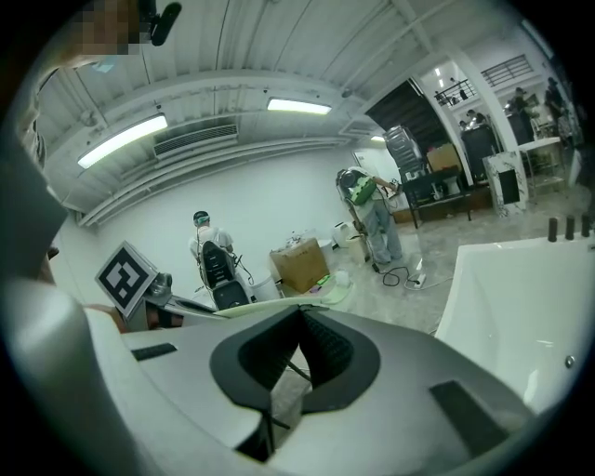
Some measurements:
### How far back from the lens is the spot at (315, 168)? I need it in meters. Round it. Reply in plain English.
I'd estimate 3.2 m.

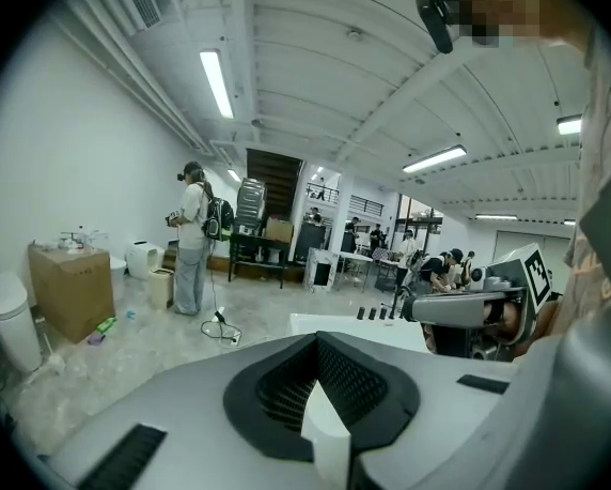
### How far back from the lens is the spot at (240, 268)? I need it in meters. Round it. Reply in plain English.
I'd estimate 3.0 m.

